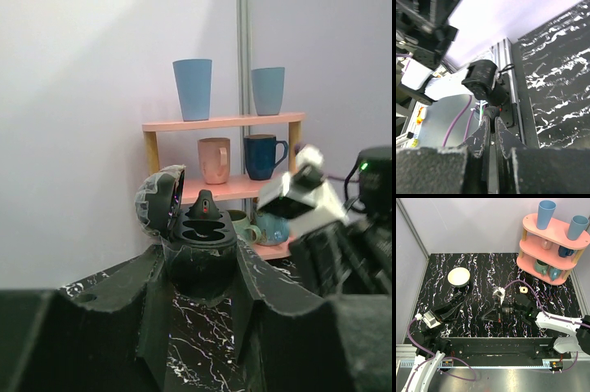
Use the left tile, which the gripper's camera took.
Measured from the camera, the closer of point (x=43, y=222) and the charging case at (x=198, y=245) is the charging case at (x=198, y=245).
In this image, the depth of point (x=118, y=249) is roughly 85 centimeters.
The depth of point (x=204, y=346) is 54 centimeters.
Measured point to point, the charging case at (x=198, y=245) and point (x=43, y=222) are 69 centimeters apart.
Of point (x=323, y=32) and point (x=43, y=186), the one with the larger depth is point (x=323, y=32).
